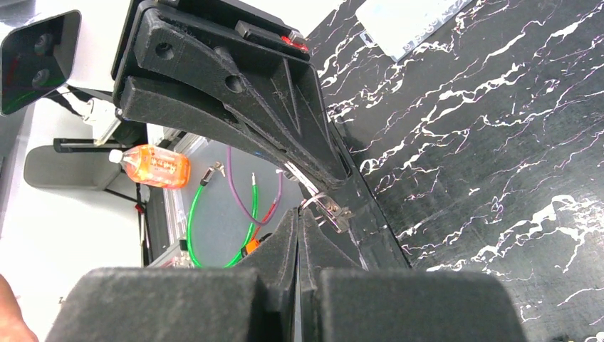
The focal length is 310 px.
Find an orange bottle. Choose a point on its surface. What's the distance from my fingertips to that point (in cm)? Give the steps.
Where the fingertips would meet: at (298, 213), depth ≈ 14.9 cm
Orange bottle: at (156, 167), depth ≈ 81.2 cm
Ahead = object depth - fingertip depth = 81.2 - 14.9 = 66.3 cm
Right of the fingertips ≈ -38.4 cm
Down from the fingertips ≈ -3.8 cm
Distance = √(ahead² + right² + down²) = √(66.3² + (-38.4)² + (-3.8)²) = 76.7 cm
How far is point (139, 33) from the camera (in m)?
0.13
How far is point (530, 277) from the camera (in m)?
0.37
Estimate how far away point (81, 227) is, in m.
2.19
